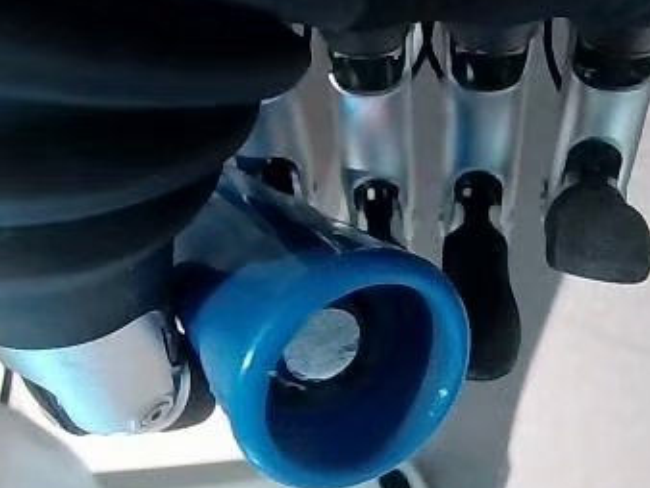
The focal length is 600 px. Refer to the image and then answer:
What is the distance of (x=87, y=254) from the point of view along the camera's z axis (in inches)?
2.92

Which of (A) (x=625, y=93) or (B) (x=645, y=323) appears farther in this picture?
(B) (x=645, y=323)

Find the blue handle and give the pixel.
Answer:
(324, 356)

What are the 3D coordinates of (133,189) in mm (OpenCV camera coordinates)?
(-20, -6, 70)

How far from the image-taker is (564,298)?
55.7cm

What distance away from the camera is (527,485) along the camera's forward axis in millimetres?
559

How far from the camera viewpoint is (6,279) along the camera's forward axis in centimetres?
7.3

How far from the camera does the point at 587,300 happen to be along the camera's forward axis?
0.537 metres

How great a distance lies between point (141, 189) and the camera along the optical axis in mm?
71

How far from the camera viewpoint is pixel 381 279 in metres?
0.092

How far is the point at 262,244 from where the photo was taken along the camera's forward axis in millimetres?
95

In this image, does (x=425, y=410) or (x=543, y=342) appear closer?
(x=425, y=410)

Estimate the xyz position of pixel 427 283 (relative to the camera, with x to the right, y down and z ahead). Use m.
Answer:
(0.015, 0.006, 0.088)

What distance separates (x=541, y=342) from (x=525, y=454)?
0.114 metres

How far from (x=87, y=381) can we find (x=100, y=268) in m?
0.026

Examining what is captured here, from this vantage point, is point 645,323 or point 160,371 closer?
point 160,371

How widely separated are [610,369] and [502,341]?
1.478 feet
